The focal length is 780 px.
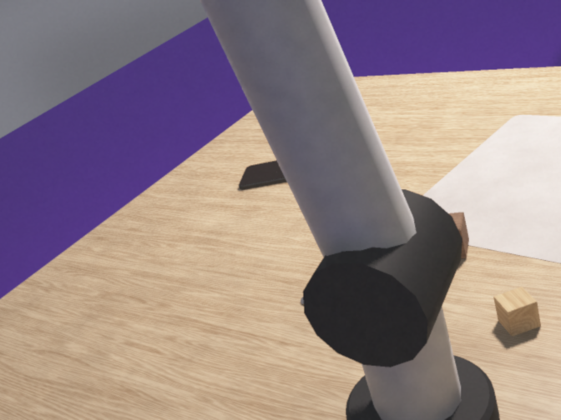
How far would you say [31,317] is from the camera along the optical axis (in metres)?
1.049

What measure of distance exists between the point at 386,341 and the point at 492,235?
0.385 m

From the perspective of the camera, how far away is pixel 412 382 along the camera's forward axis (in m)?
0.612

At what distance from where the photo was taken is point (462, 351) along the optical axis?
2.474ft

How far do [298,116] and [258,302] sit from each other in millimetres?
444

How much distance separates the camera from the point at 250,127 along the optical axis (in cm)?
146.3

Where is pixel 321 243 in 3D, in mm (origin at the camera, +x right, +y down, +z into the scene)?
(31, 25, 576)

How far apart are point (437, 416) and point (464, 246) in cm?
29.2

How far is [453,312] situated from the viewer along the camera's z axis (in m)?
0.809

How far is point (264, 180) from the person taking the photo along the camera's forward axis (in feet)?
3.973

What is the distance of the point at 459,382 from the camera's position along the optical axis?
2.158ft

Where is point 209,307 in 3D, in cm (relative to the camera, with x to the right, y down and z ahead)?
(-8.7, 12.0, 94.7)

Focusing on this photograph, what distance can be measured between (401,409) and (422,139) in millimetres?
642

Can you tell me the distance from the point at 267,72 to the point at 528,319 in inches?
15.42

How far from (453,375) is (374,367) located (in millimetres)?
68

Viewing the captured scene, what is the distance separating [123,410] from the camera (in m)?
0.816

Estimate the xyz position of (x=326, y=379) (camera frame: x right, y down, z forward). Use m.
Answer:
(0.046, 0.168, 0.771)

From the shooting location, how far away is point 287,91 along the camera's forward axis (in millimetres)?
514
